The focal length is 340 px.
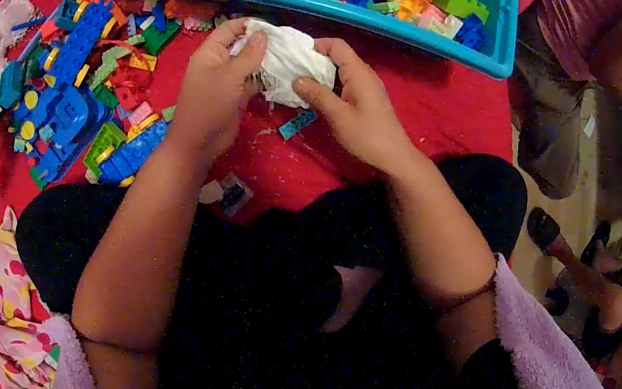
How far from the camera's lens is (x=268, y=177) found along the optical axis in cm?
42.5

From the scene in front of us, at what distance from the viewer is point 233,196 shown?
0.42 m

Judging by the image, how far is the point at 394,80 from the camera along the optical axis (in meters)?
0.43

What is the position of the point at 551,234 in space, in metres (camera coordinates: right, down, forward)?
(1.044, 0.192, 1.204)

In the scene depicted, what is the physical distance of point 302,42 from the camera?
0.24 meters

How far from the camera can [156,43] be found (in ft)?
1.13

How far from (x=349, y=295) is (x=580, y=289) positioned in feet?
4.80

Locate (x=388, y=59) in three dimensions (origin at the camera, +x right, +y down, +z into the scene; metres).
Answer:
(0.107, -0.182, 0.429)

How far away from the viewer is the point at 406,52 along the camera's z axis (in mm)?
429

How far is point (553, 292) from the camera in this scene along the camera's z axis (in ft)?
4.09

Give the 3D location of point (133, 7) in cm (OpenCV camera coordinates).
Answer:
(-21.5, -22.3, 32.2)

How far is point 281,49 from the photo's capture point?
9.56 inches

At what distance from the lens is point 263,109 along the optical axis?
1.309 ft

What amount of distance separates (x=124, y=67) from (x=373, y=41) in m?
0.33
